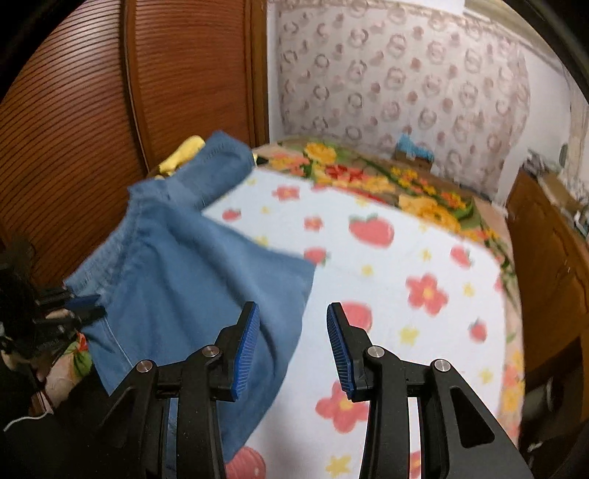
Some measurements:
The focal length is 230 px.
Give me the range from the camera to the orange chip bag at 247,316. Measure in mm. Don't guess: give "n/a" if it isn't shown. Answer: n/a
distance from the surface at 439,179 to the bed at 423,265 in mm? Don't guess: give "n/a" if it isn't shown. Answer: The distance is about 1141 millimeters.
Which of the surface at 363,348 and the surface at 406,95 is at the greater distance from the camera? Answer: The farther one is the surface at 406,95.
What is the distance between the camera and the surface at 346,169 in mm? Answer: That's 1124 millimeters.
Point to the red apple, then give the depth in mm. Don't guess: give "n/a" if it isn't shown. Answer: n/a
